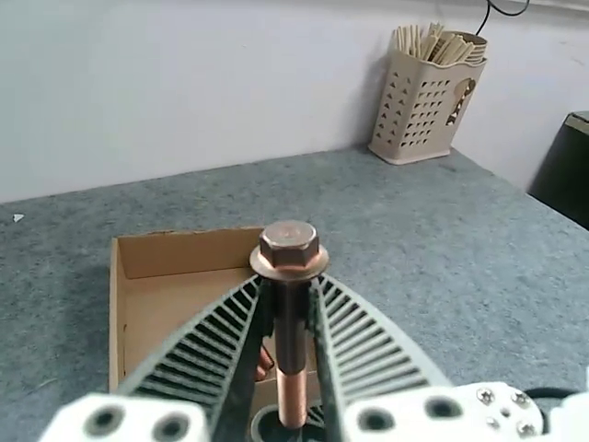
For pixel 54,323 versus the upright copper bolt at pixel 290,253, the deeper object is pixel 54,323.
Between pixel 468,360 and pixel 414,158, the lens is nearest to pixel 468,360.
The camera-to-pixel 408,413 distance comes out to 7.3 centimetres.
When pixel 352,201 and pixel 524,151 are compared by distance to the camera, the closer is pixel 352,201.
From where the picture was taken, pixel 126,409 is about 7.4 centimetres away.
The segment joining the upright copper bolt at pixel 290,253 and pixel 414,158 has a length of 62.9 centimetres.
